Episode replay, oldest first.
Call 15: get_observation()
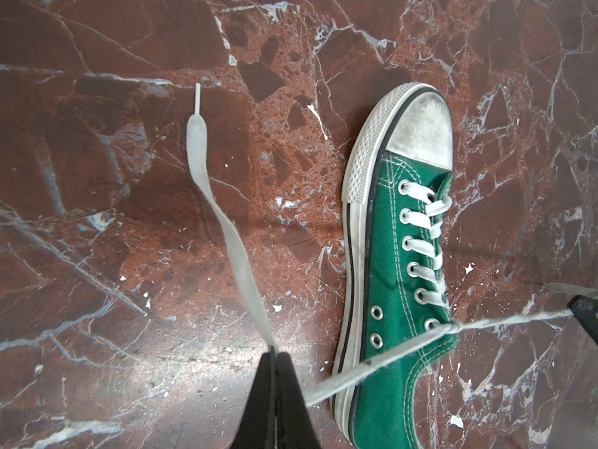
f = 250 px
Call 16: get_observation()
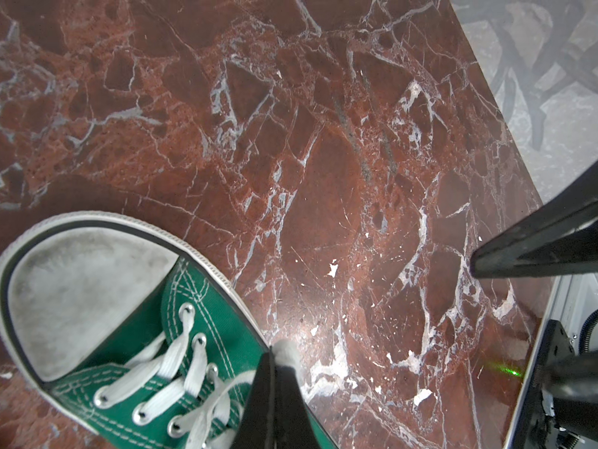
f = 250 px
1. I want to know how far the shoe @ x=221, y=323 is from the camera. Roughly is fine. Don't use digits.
Fourteen centimetres.
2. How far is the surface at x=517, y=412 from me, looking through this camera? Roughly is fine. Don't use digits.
Thirty-five centimetres.
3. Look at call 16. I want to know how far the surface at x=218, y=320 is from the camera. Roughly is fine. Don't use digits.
Fourteen centimetres.
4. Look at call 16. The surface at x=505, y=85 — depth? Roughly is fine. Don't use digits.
Forty-six centimetres.
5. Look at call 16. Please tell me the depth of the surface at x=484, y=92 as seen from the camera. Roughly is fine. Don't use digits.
Forty-one centimetres.
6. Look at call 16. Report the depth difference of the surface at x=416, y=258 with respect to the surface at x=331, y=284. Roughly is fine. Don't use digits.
Six centimetres.
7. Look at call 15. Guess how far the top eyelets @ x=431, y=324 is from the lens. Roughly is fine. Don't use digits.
Eighteen centimetres.
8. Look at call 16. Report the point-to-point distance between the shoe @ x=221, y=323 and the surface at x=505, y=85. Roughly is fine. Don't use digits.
Fifty-eight centimetres.
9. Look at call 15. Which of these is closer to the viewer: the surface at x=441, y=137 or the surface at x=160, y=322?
The surface at x=160, y=322.
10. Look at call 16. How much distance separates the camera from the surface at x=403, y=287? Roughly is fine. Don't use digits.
Twenty-seven centimetres.
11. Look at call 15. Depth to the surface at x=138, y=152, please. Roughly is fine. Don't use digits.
Fourteen centimetres.
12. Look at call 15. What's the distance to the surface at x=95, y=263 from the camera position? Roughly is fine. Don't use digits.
Thirteen centimetres.
